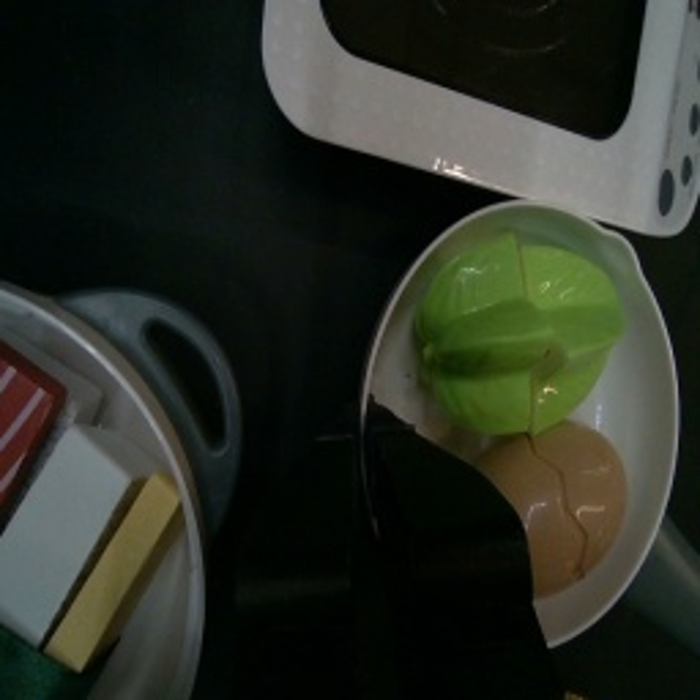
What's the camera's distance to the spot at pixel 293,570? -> 7.0 cm
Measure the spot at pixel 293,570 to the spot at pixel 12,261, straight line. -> 12.2 cm
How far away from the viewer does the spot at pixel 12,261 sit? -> 13.0 cm
